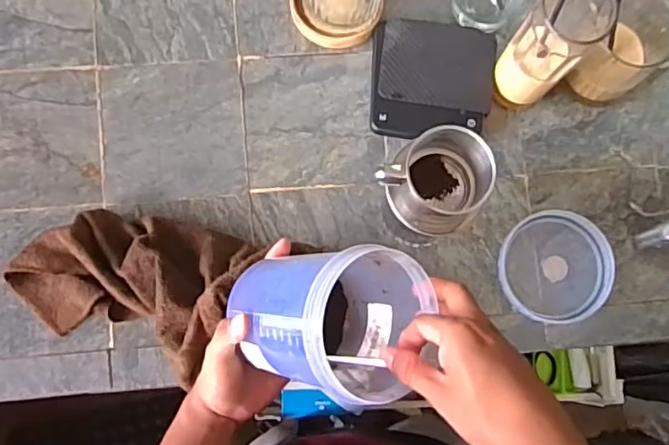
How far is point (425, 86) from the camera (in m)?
0.60
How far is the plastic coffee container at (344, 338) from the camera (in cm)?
47.3
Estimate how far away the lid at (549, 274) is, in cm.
60.0
